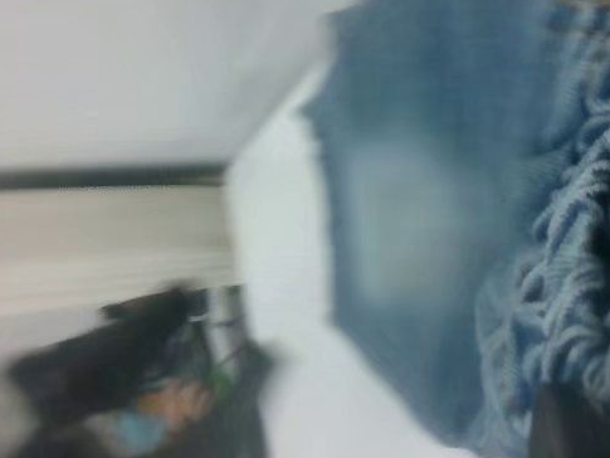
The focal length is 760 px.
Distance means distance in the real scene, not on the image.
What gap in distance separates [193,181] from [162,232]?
0.08 m

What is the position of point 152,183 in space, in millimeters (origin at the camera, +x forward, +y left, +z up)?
(972, 191, 58)

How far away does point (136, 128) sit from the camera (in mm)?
782

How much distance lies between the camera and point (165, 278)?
95.2 centimetres

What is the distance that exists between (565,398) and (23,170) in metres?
0.87

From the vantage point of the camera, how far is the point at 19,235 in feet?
2.90

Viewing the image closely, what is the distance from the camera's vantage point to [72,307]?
35.94 inches

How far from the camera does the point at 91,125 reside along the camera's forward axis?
76.2 centimetres

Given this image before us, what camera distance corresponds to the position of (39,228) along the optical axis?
0.89m

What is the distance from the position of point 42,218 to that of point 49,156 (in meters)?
0.08

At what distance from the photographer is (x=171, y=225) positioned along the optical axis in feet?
3.14

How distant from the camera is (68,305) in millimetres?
909

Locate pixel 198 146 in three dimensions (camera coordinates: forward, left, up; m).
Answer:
(0.859, 0.119, 0.092)

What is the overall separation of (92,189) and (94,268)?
9.4 cm

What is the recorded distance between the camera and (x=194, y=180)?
98.3cm

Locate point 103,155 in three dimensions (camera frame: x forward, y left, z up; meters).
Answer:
(0.868, 0.225, 0.082)
